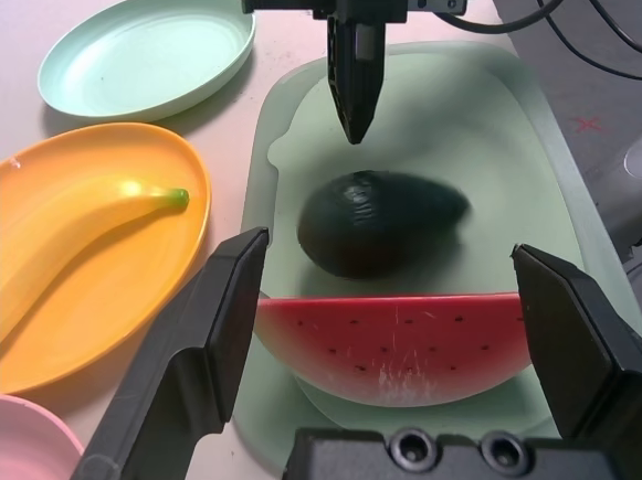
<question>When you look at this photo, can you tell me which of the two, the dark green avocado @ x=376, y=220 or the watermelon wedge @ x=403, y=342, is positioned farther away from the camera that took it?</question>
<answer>dark green avocado</answer>
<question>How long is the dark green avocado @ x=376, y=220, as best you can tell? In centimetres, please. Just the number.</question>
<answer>9.0</answer>
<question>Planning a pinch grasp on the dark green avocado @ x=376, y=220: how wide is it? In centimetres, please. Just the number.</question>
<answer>5.9</answer>
